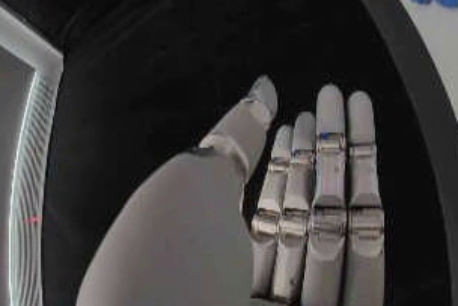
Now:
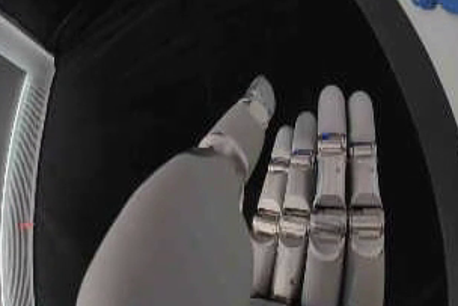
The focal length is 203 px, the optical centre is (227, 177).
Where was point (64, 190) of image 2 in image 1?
[72, 185]
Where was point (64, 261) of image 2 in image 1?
[71, 255]
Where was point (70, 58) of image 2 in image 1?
[78, 55]
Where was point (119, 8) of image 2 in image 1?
[127, 7]
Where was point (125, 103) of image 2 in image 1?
[134, 99]
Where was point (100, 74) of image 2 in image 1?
[108, 71]
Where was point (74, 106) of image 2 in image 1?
[83, 103]
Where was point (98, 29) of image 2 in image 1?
[106, 27]
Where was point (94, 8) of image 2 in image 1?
[101, 7]
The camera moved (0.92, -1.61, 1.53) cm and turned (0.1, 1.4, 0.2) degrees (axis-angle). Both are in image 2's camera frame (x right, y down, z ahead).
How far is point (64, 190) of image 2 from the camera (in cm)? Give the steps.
Same point in image 1: (72, 185)
Lens distortion: too large to triangulate
Depth ≈ 93.6 cm
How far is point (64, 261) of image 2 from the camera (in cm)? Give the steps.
Same point in image 1: (71, 255)
Lens distortion: too large to triangulate
Depth ≈ 87.8 cm
